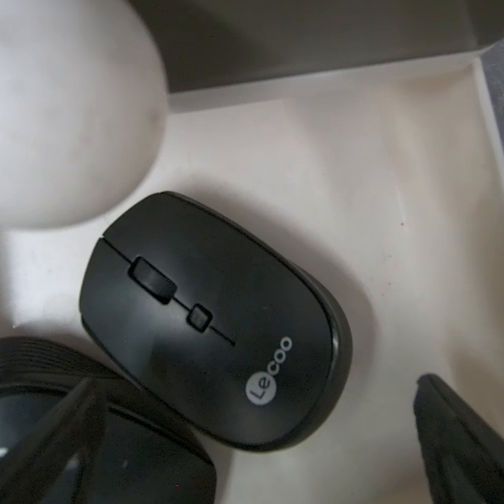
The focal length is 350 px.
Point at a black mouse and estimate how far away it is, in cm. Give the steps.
Location: (212, 321)
Endpoints: (98, 242), (332, 406)
Apparent size = √((332 - 98)² + (406 - 242)²) = 286 px
Actual size ≈ 9.0 cm
Distance from the camera = focal length · actual size / apparent size = 350 · 9.0 / 286 = 11.0 cm
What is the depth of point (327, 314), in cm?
11.4
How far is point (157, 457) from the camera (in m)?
0.11
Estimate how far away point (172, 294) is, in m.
0.11
